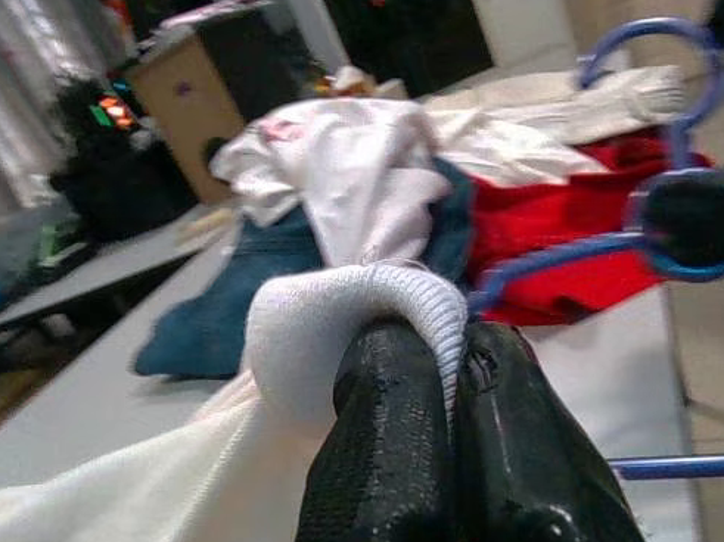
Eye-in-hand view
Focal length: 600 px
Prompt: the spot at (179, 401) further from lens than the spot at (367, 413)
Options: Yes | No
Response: Yes

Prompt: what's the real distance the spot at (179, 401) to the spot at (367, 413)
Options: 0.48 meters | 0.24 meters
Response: 0.48 meters

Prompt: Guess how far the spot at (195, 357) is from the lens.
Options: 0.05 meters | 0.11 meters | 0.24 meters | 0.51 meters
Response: 0.51 meters

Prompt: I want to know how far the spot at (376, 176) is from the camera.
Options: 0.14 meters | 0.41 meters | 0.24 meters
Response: 0.41 meters

